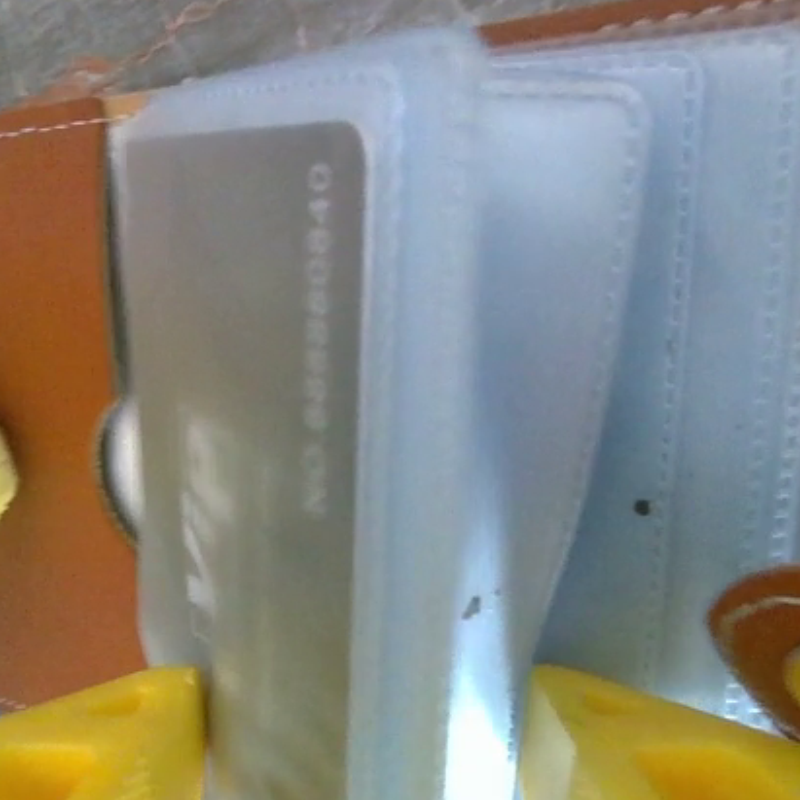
[request] How far laterally do the gripper fingers have to travel to be aligned with the grey credit card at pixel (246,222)? Report lengths in meters.
[reply] left by 0.012m
[request] To point my fingers straight at the grey credit card, up or down in my image?
[reply] up
[request] What's the approach-axis offset to the grey credit card from the fingertips? Report lengths in meters.
[reply] 0.008m
